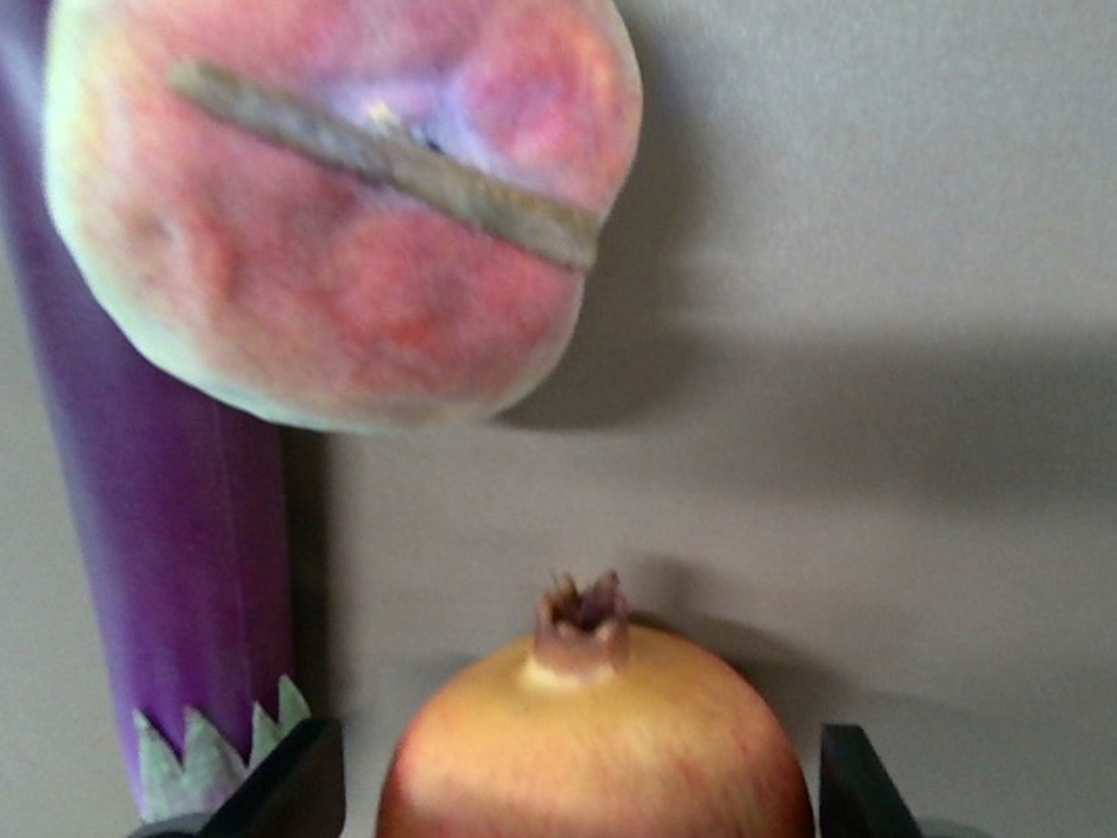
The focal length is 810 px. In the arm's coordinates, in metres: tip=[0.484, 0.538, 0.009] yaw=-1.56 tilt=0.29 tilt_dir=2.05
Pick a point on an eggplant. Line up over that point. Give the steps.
Eggplant: pixel (166, 510)
Spot straight below the gripper: (609, 704)
Gap right in the picture ≈ -0.077 m
Gap up in the picture ≈ 0.050 m
Picture right, in the arm's axes = (cos(yaw), sin(yaw)) = (cos(-1.56), sin(-1.56)) = (0.011, -1.000)
Picture up, in the arm's axes = (-sin(yaw), cos(yaw)) = (1.000, 0.011)
Move = gap right × picture right + gap up × picture up = -0.077 × (0.011, -1.000) + 0.050 × (1.000, 0.011) = (0.049, 0.078) m
Target = tip + move = (0.484, 0.538) + (0.049, 0.078) = (0.533, 0.616) m
Length of the move = √(0.049² + 0.078²) = 0.092 m
Lined up already (within 0.02 m)? 0.092 ≥ 0.02, so no
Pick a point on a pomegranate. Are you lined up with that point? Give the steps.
Pomegranate: pixel (592, 801)
Spot straight below the gripper: (609, 704)
Gap right in the picture ≈ 0.015 m, after correcting for the viewing angle (in raw pixels, the point is left of the landing spot)
Gap up in the picture ≈ 0.022 m, after correcting for the viewing angle (in raw pixels, the point is below the landing spot)
Picture right, in the arm's axes = (cos(yaw), sin(yaw)) = (cos(-1.56), sin(-1.56)) = (0.011, -1.000)
Picture up, in the arm's axes = (-sin(yaw), cos(yaw)) = (1.000, 0.011)
Move = gap right × picture right + gap up × picture up = 0.015 × (0.011, -1.000) + 0.022 × (1.000, 0.011) = (0.022, -0.015) m
Target = tip + move = (0.484, 0.538) + (0.022, -0.015) = (0.506, 0.523) m
Length of the move = √(0.022² + (-0.015)²) = 0.027 m
Lined up (within 0.02 m)? 0.027 ≥ 0.02, so no
